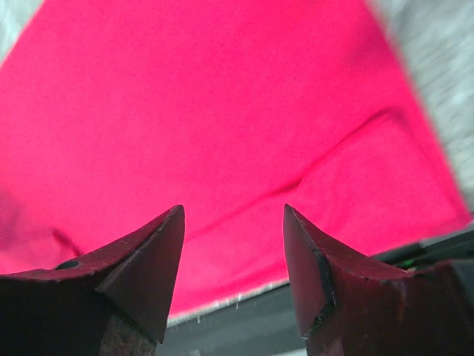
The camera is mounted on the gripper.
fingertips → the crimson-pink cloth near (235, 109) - 11 cm
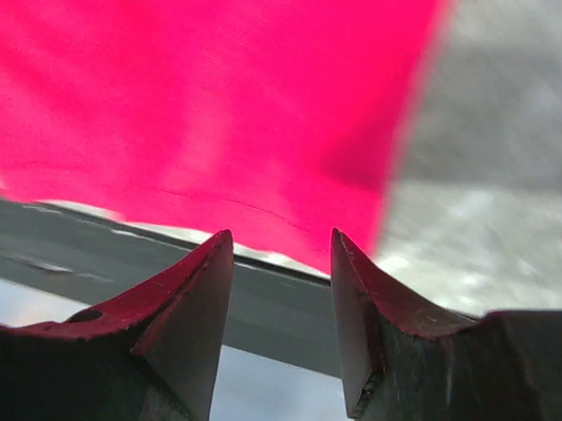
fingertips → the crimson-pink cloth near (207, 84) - 6 cm
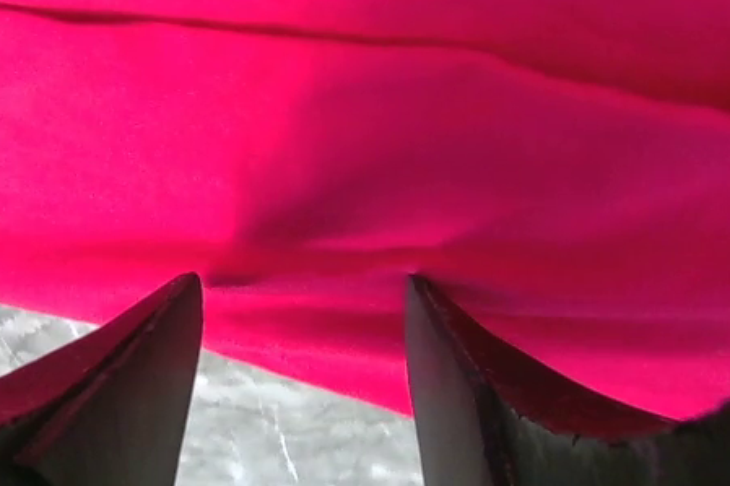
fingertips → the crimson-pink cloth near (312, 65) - 6 cm
